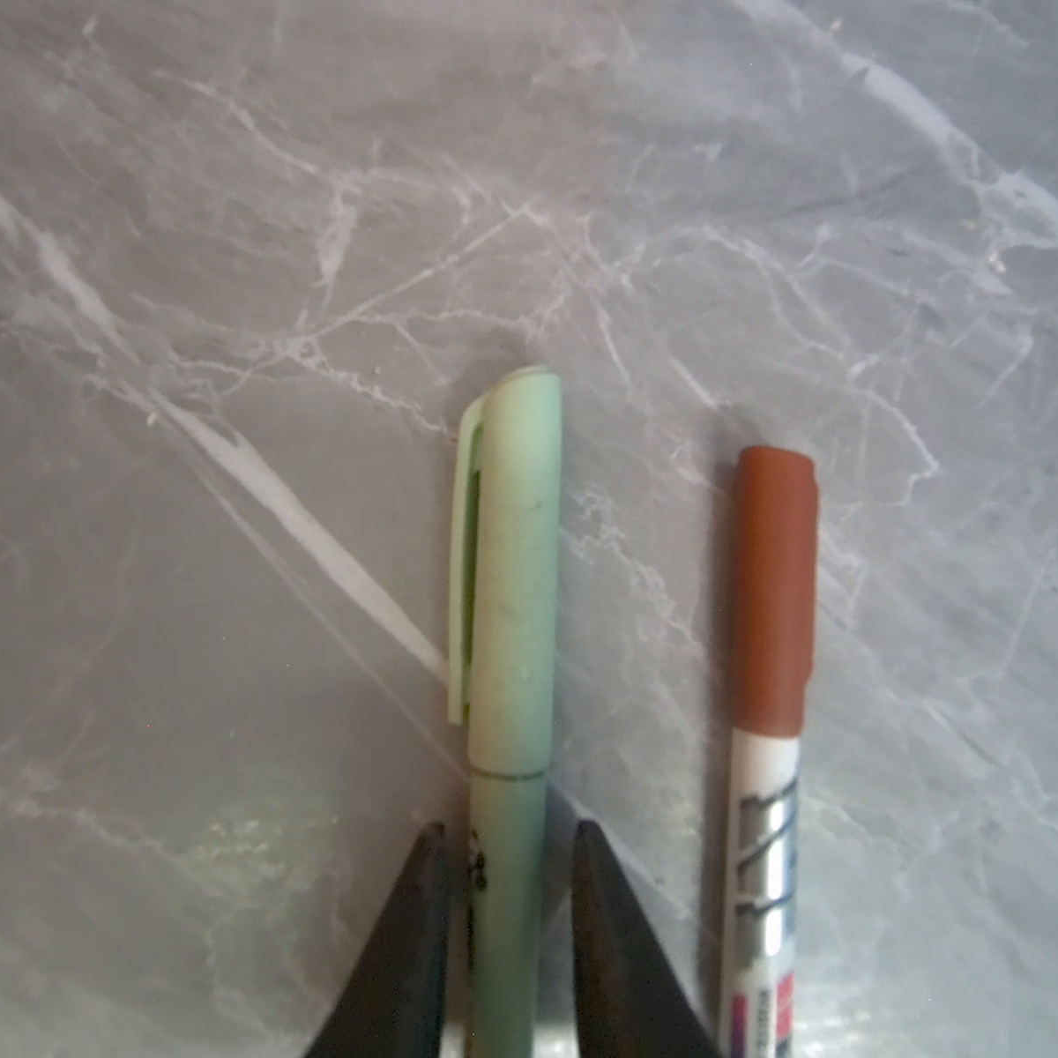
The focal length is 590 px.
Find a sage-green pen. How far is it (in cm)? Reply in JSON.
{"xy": [503, 916], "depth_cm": 8.6}
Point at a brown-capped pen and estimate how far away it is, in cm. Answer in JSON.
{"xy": [771, 597], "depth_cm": 9.2}
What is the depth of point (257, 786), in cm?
9.8
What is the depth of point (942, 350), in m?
0.105
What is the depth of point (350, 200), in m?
0.104
